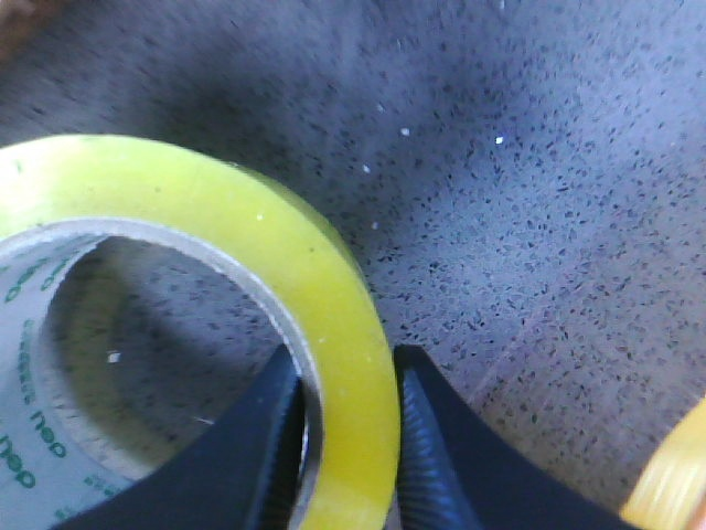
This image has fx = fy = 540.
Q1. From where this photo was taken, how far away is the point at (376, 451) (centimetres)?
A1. It's roughly 10.4 cm from the lens.

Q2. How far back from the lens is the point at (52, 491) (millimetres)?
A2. 129 mm or so.

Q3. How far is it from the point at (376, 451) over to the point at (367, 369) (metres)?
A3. It comes to 0.016 m.

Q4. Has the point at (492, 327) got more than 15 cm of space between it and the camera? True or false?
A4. True

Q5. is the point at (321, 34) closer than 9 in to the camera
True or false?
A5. True

